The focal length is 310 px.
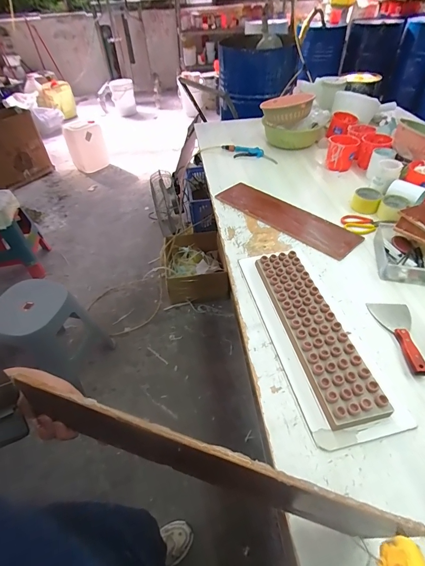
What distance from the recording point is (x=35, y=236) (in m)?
2.207

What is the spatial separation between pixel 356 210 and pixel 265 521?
3.833 feet

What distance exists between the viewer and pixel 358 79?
2110mm

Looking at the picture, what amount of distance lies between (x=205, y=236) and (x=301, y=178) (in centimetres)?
83.1

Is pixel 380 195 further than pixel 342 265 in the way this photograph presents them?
Yes

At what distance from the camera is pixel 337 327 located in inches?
27.91

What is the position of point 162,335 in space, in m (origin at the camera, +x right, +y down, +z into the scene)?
(-0.278, 0.295, 1.757)

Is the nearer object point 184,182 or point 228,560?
point 228,560

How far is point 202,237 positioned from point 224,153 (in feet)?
2.093

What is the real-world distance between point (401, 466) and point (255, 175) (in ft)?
3.871

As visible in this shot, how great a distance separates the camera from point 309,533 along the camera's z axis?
48.9 cm

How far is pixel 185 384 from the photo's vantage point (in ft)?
5.033

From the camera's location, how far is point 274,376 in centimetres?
68.0

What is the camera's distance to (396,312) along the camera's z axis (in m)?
0.789

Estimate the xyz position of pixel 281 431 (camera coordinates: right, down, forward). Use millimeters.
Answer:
(131, 285, 601)

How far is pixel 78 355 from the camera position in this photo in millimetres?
1599

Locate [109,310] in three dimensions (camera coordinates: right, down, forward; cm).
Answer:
(-62.1, 16.3, 189.8)

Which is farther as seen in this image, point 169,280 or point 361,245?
point 169,280

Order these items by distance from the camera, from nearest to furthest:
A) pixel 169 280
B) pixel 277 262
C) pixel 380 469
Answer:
pixel 380 469 < pixel 277 262 < pixel 169 280

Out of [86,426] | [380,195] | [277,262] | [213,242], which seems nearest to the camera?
[86,426]

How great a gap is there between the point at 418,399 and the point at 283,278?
0.389 metres

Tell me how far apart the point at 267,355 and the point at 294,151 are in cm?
119.0

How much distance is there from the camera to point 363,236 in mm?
1004
